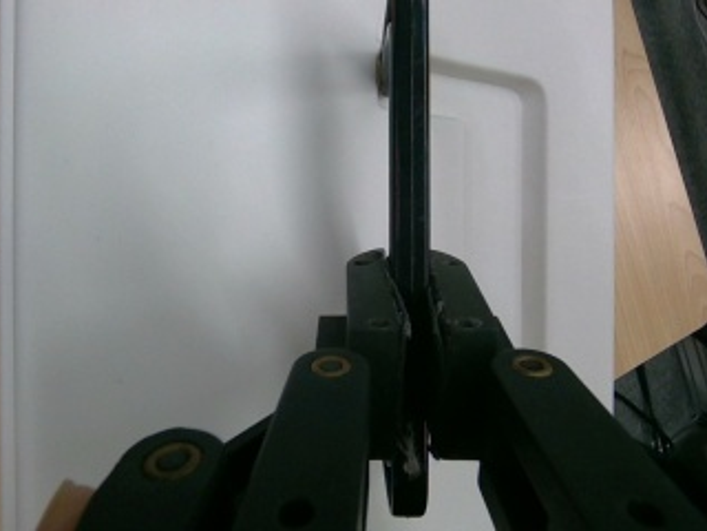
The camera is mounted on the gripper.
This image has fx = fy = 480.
Looking through the camera, the surface at (330, 65) is about eighteen centimetres away.
The Euclidean distance from the surface at (701, 215) to the surface at (330, 65) measures one hundred thirty-seven centimetres.
From where the picture was taken, the surface at (412, 140) is about nine centimetres away.
From the look of it, the surface at (248, 330) is eighteen centimetres from the camera.
From the viewpoint of this photo, the surface at (149, 67) is seventeen centimetres away.
A straight line from the surface at (412, 140) to the surface at (248, 330) would be eleven centimetres long.
The image puts the surface at (264, 54) at a depth of eighteen centimetres.
